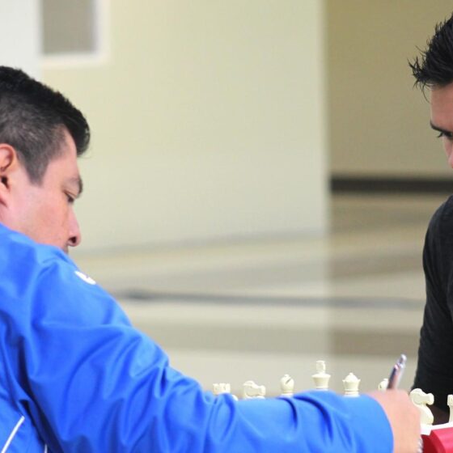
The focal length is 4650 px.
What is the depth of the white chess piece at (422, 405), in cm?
535.5
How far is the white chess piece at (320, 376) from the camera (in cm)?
528.6
